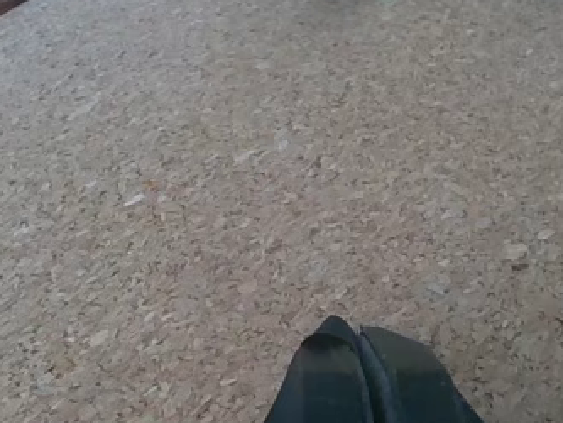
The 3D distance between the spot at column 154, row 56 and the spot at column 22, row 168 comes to 2 inches.
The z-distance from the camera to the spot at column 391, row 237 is 5 inches.
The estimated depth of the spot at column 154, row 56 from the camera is 7 inches.
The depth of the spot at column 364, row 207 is 5 inches.
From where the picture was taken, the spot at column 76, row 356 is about 5 inches away.
